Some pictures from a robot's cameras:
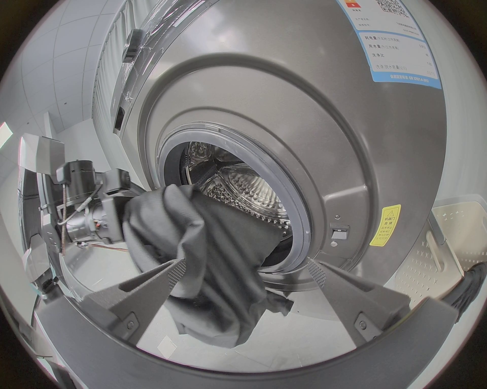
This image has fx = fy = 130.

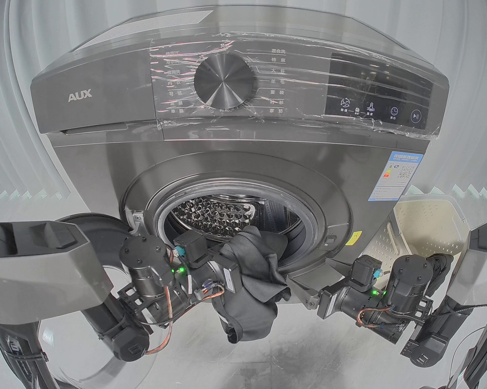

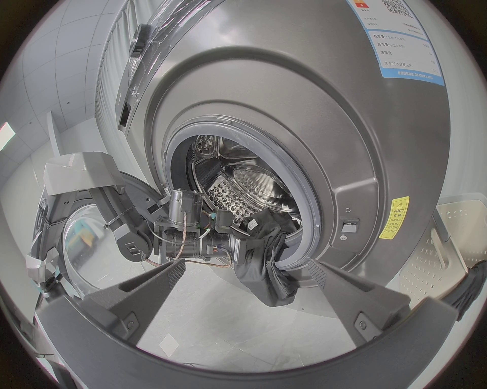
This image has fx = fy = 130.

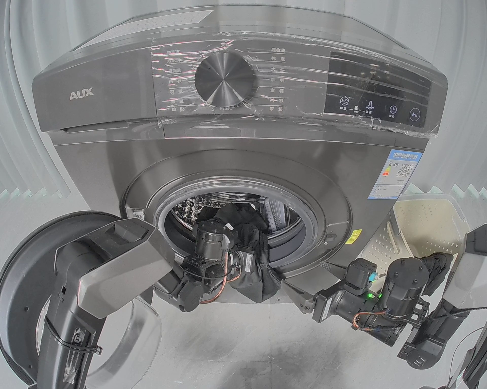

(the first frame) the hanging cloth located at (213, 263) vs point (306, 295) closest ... hanging cloth located at (213, 263)
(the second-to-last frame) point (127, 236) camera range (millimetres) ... 153
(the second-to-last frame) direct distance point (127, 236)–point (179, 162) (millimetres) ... 174
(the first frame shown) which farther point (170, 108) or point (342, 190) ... point (170, 108)
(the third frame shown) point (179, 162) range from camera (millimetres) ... 259
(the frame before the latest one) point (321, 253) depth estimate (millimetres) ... 166
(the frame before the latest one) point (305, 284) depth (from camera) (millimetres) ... 231
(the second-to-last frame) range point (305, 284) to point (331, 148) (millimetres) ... 276
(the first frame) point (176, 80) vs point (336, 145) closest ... point (336, 145)
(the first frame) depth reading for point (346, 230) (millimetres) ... 118
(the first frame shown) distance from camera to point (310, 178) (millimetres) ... 115
